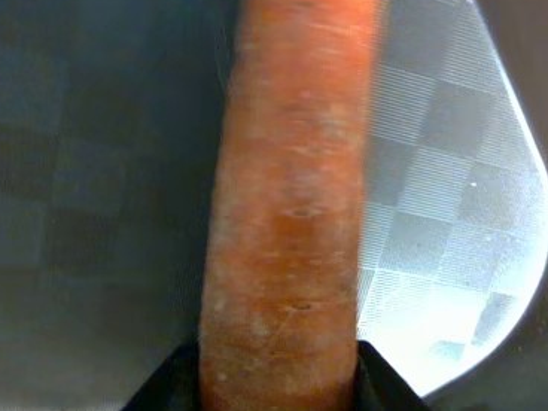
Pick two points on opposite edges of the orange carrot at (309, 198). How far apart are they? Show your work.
True size ≈ 2.4 cm
Edges: (215, 192), (362, 202)
Size in the image = sqrt((362 - 215)^2 + (202 - 192)^2) = 147 px
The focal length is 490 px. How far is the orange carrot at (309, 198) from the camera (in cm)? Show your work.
Depth = focal length * true size / size in the image = 490 * 2.4 / 147 = 8.0 cm
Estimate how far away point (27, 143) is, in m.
0.082
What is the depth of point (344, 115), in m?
0.076
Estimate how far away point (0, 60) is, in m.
0.078
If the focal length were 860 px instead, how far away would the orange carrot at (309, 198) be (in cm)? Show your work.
Depth = focal length * true size / size in the image = 860 * 2.4 / 147 = 14.0 cm
